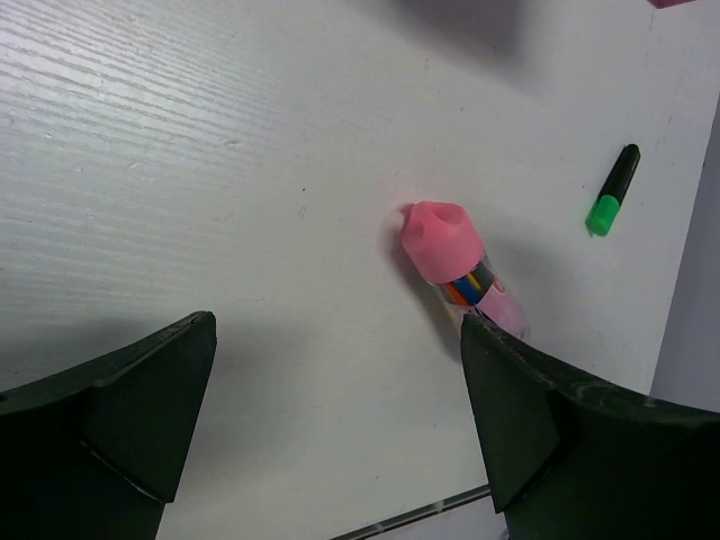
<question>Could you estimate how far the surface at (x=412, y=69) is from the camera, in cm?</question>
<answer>25.8 cm</answer>
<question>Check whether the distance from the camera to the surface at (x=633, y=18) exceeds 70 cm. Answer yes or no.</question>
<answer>no</answer>
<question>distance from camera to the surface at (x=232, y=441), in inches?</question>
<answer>8.9 in</answer>
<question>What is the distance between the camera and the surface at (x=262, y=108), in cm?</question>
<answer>20.6 cm</answer>
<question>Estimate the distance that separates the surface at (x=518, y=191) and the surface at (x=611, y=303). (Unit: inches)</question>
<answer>9.8 in</answer>
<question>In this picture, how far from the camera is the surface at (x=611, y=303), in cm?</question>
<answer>50.4 cm</answer>
